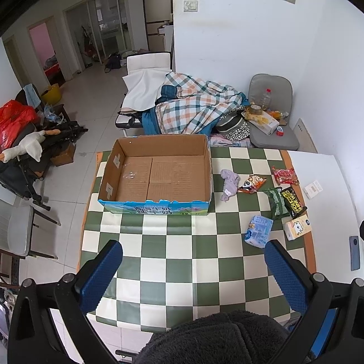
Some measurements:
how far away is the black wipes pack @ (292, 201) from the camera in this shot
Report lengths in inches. 20.5 in
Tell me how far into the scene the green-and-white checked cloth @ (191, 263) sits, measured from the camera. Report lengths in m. 0.467 m
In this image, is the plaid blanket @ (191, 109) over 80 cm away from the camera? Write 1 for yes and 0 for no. 1
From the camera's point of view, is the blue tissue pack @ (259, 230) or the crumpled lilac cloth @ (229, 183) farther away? the crumpled lilac cloth
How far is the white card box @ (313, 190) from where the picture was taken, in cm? 55.9 cm
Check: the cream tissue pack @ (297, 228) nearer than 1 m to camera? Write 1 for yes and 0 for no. 1
